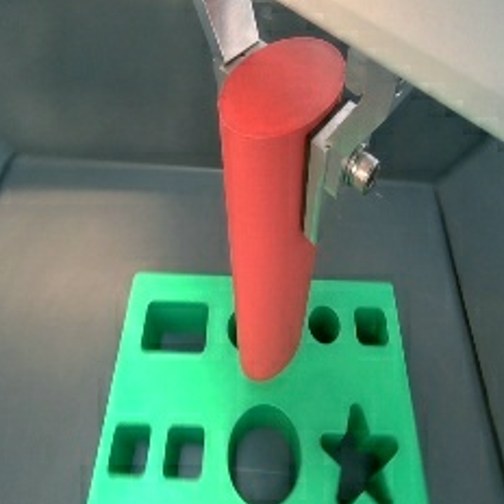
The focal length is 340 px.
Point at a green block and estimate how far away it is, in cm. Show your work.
Location: (181, 405)
Edge pixels: (109, 404), (411, 404)
Apparent size = 411 - 109 = 302 px
True size ≈ 23.1 cm
Depth = focal length × true size / apparent size = 340 × 23.1 / 302 = 26.0 cm
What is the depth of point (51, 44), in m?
0.347
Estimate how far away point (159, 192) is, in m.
0.412
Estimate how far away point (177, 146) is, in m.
0.414
